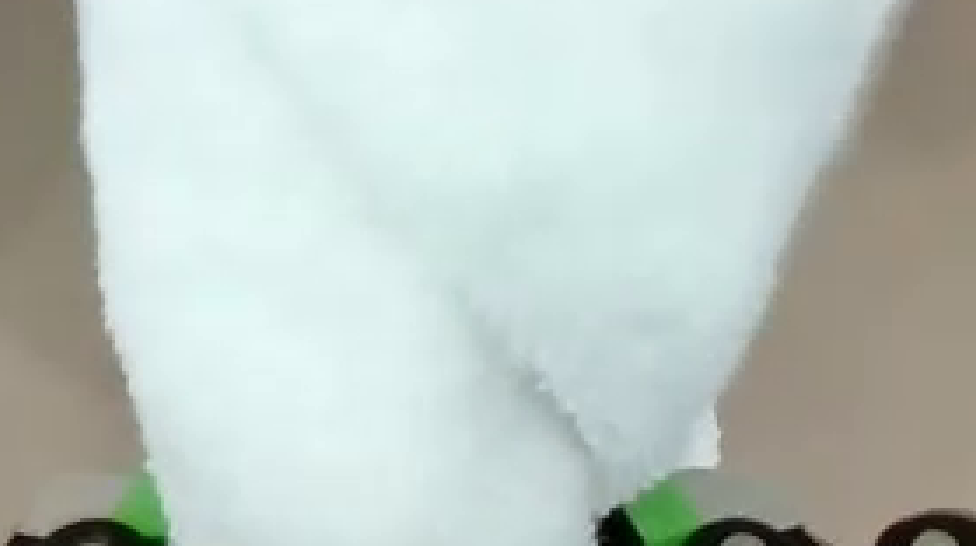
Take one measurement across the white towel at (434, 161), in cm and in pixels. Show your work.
Real size ~ 6.4 cm
Opposite edges: (97, 191), (843, 125)
Apparent size = sqrt((843 - 97)**2 + (191 - 125)**2) = 749 px
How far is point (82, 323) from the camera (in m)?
0.25
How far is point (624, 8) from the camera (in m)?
0.09
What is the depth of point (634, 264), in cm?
10.0
